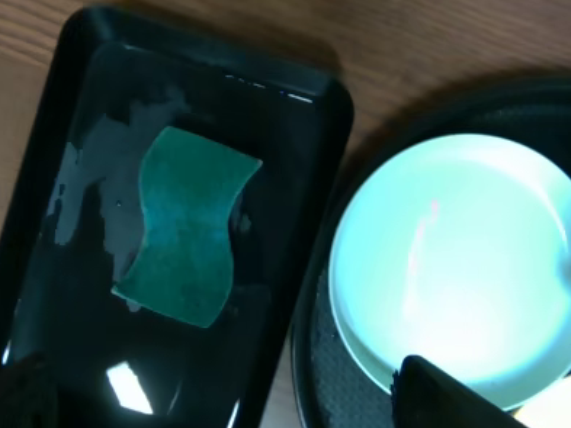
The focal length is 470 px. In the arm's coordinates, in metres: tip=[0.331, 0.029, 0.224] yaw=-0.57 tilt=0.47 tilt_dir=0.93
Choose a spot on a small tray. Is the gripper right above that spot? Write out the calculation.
Small tray: pixel (48, 328)
Going straight down, the gripper lands at: (211, 270)
Offset right in the picture ~ -0.112 m
Offset up in the picture ~ -0.046 m
Picture right, in the arm's axes = (cos(yaw), sin(yaw)) = (cos(-0.57), sin(-0.57)) = (0.842, -0.540)
Picture up, in the arm's axes = (-sin(yaw), cos(yaw)) = (0.540, 0.842)
Move = offset right * picture right + offset up * picture up = -0.112 * (0.842, -0.540) + (-0.046) * (0.540, 0.842) = (-0.119, 0.022) m
Target = tip + move = (0.331, 0.029) + (-0.119, 0.022) = (0.212, 0.051) m
Distance to move = sqrt((-0.119)**2 + 0.022**2) = 0.121 m
Lined up (within 0.02 m)? 0.121 >= 0.02, so no
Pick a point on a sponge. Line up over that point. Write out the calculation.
Sponge: pixel (188, 227)
Going straight down, the gripper lands at: (211, 270)
Offset right in the picture ~ -0.015 m
Offset up in the picture ~ 0.027 m
Picture right, in the arm's axes = (cos(yaw), sin(yaw)) = (cos(-0.57), sin(-0.57)) = (0.842, -0.540)
Picture up, in the arm's axes = (-sin(yaw), cos(yaw)) = (0.540, 0.842)
Move = offset right * picture right + offset up * picture up = -0.015 * (0.842, -0.540) + 0.027 * (0.540, 0.842) = (0.002, 0.031) m
Target = tip + move = (0.331, 0.029) + (0.002, 0.031) = (0.333, 0.060) m
Distance to move = sqrt(0.002**2 + 0.031**2) = 0.031 m
Lined up before the move (within 0.02 m)? 0.031 >= 0.02, so no
